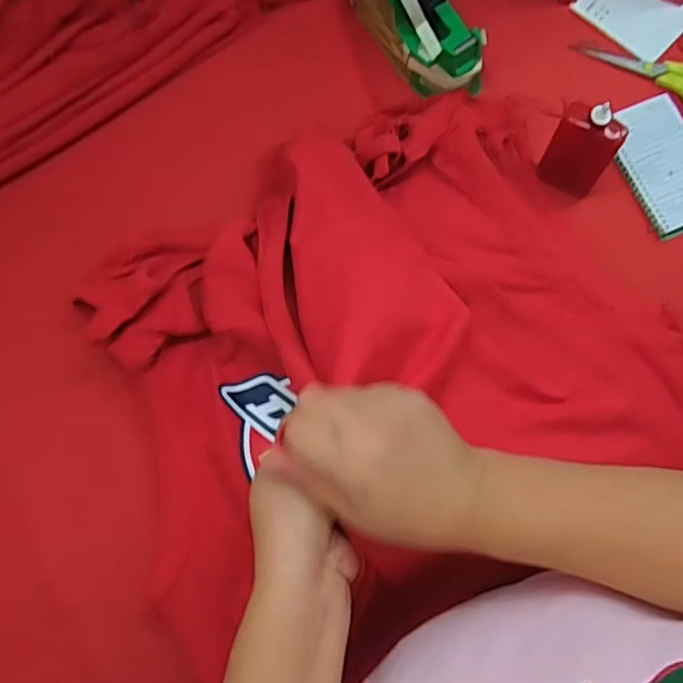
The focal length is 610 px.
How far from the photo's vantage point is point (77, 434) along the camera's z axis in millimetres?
571

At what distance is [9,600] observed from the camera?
546 mm

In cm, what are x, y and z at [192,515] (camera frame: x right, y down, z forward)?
(-12.4, 14.6, 50.9)

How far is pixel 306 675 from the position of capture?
33.9 centimetres

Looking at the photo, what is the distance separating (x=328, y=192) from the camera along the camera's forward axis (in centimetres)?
52.7

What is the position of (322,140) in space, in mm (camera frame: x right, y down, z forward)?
(-16, -176, 544)

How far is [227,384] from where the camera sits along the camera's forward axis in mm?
531

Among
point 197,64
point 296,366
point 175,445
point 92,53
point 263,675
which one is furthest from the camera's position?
point 197,64

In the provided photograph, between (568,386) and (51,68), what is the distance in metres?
0.556

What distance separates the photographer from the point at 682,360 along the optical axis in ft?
1.655

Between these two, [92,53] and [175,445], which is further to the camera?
[92,53]

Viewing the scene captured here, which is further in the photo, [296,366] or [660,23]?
[660,23]

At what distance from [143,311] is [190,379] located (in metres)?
0.070

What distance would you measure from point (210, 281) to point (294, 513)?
0.763 feet

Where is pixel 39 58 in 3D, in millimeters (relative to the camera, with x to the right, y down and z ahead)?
(-275, -258, 584)

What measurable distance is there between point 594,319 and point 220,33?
47.6 cm

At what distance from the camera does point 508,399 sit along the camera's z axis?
51.2cm

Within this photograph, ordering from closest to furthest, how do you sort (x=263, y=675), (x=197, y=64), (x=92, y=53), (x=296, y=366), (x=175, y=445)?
(x=263, y=675) < (x=296, y=366) < (x=175, y=445) < (x=92, y=53) < (x=197, y=64)

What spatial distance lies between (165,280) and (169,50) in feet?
0.873

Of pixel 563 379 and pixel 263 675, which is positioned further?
pixel 563 379

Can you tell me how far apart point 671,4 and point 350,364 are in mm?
553

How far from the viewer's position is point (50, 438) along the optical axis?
575 mm

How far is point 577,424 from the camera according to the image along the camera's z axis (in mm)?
504
